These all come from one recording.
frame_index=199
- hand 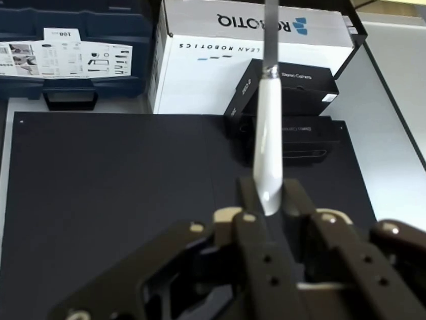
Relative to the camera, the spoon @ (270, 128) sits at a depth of 16.2 cm.
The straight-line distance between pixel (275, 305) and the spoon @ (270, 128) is 9.4 cm.
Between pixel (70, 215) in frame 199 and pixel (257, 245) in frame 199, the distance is 74.1 cm.
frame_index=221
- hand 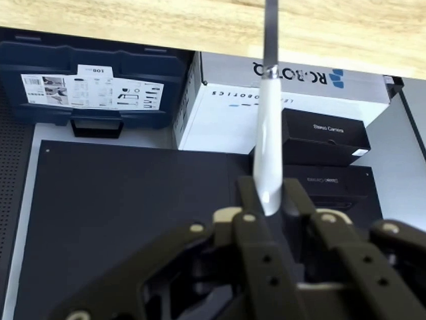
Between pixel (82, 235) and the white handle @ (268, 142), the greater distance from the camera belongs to pixel (82, 235).
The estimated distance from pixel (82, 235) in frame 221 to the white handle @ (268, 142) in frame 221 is 71.1 cm.
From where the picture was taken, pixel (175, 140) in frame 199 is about 91.4 cm away.
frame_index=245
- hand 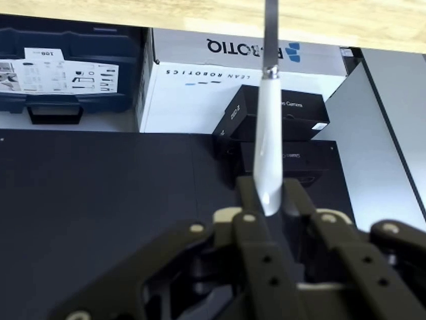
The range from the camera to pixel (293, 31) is 47.0 cm.
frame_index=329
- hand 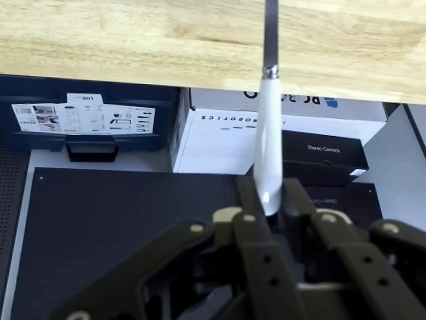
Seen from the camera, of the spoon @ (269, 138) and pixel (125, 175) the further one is pixel (125, 175).
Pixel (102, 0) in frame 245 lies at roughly 38.4 cm from the camera.
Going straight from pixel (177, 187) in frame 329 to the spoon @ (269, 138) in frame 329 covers 75.1 cm.
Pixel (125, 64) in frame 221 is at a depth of 74.7 cm.
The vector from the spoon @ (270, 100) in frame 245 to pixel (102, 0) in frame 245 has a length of 29.8 cm.
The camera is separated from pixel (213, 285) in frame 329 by 12.4 cm.
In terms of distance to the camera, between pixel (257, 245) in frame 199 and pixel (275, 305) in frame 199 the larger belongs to pixel (257, 245) in frame 199.
